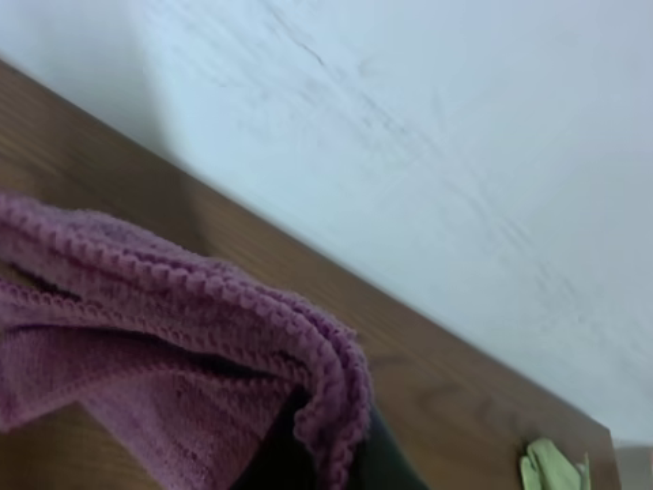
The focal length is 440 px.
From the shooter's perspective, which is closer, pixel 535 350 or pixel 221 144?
pixel 221 144

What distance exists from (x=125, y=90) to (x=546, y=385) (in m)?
0.79

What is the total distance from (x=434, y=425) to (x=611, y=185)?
318 mm

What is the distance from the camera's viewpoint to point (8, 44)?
0.31m

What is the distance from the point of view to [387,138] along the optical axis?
1.248 feet

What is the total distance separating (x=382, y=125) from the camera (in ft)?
1.22

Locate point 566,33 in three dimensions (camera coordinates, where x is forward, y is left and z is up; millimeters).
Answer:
(300, -163, 144)

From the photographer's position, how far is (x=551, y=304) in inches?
22.80

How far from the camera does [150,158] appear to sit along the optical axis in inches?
14.22

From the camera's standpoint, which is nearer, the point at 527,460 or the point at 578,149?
the point at 578,149

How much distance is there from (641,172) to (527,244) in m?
0.13

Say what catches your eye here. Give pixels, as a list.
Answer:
- purple cloth [154,339]

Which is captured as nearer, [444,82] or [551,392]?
[444,82]

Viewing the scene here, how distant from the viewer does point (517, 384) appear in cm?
70.5

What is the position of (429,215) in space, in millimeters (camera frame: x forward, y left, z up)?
(455, -105, 30)

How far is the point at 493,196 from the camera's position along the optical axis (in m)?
0.43

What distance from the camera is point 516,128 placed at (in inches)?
14.37

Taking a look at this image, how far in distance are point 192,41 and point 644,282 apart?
0.56 meters
